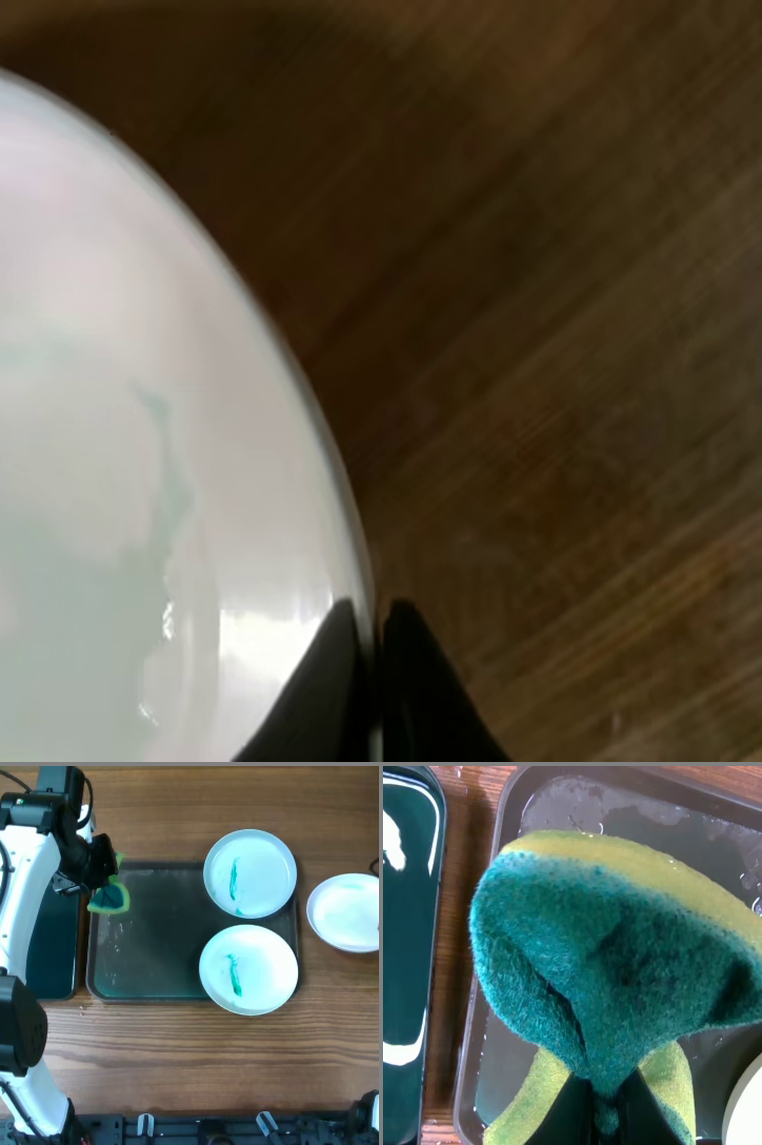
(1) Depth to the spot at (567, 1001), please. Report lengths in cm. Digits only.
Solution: 7.8
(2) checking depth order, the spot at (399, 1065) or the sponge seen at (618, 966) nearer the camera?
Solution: sponge seen at (618, 966)
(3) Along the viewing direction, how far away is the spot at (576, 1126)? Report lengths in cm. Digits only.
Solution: 6.3
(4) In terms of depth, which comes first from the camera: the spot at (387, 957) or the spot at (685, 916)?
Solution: spot at (685, 916)
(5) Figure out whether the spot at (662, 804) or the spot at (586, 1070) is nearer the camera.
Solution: spot at (586, 1070)
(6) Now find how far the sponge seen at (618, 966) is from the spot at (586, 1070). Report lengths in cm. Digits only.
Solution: 2.6
